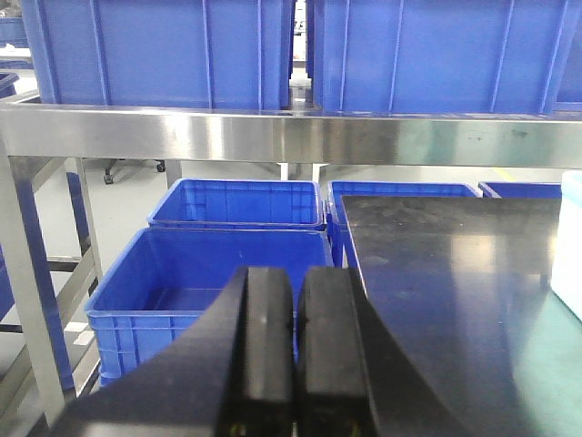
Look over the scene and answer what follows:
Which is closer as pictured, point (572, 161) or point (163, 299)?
point (572, 161)

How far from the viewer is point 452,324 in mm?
347

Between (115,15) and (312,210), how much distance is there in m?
0.922

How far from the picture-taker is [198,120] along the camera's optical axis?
0.549 metres

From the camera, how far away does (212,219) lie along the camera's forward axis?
1372 millimetres

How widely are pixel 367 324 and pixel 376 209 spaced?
0.465 meters

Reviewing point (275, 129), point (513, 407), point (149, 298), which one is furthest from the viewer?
point (149, 298)

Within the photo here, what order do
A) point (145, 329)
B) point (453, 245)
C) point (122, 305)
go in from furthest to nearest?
point (122, 305), point (145, 329), point (453, 245)

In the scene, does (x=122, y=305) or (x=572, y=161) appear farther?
(x=122, y=305)

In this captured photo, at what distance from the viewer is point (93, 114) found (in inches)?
21.22

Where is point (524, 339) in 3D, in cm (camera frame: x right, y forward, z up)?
(17.9, 33.2, -10.2)

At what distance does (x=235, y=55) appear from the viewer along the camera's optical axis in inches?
22.36

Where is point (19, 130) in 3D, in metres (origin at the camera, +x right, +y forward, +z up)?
(-0.314, 0.545, 0.083)

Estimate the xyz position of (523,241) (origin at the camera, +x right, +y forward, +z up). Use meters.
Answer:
(0.257, 0.480, -0.044)

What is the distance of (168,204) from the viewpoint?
119.1cm

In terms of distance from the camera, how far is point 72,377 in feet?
2.436

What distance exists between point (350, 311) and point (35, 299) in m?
0.668

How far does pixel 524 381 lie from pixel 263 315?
27.1cm

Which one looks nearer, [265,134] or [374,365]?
[374,365]

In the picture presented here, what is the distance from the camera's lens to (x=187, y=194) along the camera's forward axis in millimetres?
1339

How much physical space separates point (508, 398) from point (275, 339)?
255mm

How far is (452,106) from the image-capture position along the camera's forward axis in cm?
60.9

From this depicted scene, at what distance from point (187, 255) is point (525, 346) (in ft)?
2.674
